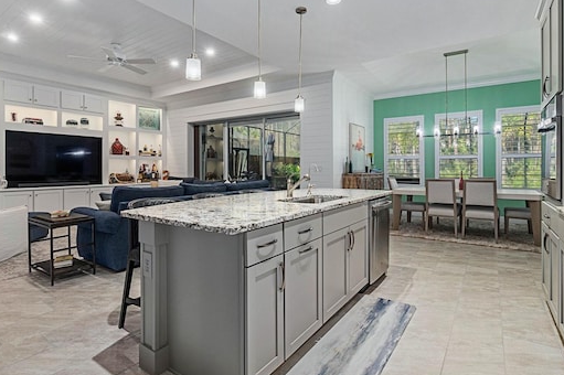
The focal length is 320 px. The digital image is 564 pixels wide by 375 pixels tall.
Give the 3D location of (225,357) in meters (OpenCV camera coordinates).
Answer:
(-0.28, 0.86, 1.68)

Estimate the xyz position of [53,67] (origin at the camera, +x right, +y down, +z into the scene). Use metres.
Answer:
(-4.55, -2.40, 6.42)

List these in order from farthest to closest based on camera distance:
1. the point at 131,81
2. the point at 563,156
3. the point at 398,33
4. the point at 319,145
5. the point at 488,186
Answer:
the point at 131,81 → the point at 319,145 → the point at 488,186 → the point at 398,33 → the point at 563,156

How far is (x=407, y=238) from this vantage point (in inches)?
209

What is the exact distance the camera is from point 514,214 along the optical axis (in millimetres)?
4936

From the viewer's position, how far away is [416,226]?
6212mm

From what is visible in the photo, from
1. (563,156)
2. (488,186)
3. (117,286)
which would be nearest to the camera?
(563,156)

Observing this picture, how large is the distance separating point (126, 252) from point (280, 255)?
2644mm

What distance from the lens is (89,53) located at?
5675 mm

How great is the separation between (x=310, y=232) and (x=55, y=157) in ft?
21.8

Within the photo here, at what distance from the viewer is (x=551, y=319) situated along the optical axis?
2521 mm

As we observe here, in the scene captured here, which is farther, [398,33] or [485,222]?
[485,222]

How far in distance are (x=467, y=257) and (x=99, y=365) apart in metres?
4.17

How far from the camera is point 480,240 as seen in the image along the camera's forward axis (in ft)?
16.3

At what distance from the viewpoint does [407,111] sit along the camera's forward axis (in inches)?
295

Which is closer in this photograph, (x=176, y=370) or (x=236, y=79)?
(x=176, y=370)

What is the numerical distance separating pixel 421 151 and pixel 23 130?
8244 millimetres

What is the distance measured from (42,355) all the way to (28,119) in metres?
5.85

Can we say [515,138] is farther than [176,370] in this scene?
Yes

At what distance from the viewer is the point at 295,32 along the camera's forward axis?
4101 mm

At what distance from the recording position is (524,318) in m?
2.57

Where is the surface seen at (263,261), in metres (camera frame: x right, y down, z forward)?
(-0.10, 0.39, 1.73)

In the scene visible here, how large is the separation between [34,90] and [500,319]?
26.7ft
